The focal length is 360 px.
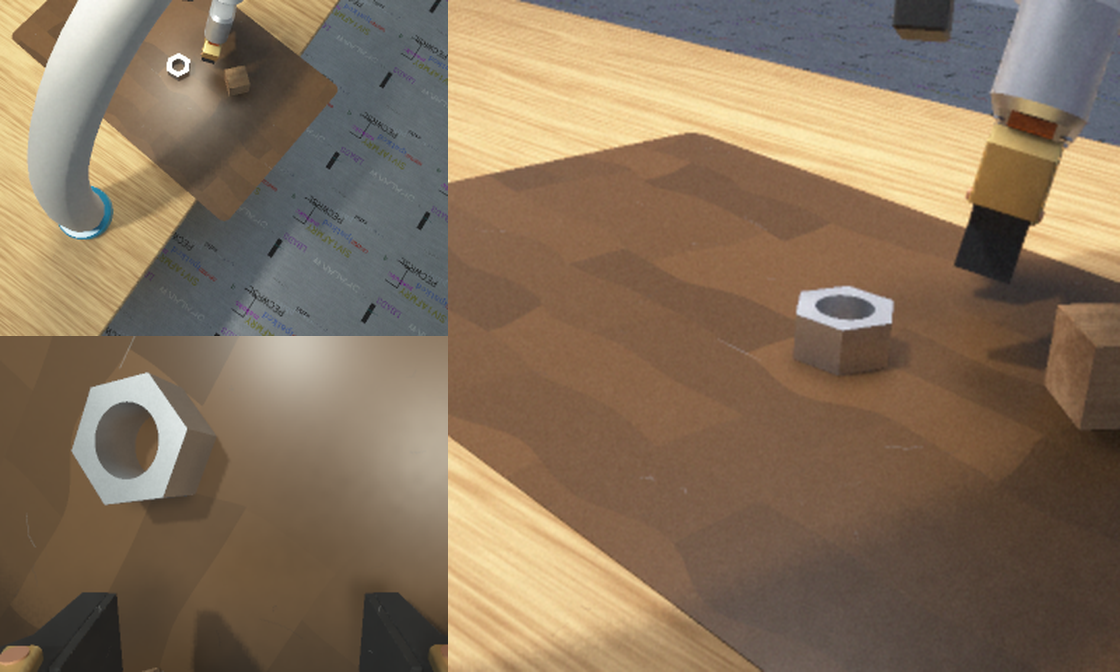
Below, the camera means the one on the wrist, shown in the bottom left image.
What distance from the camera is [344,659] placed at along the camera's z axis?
0.368ft

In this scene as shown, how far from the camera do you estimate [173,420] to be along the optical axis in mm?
108

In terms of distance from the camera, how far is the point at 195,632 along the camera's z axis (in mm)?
134

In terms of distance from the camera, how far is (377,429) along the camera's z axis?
0.338ft

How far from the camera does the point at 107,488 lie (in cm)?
12.0

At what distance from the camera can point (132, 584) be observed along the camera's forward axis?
144 millimetres

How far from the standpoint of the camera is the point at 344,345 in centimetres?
10.5

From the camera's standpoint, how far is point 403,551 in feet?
0.336
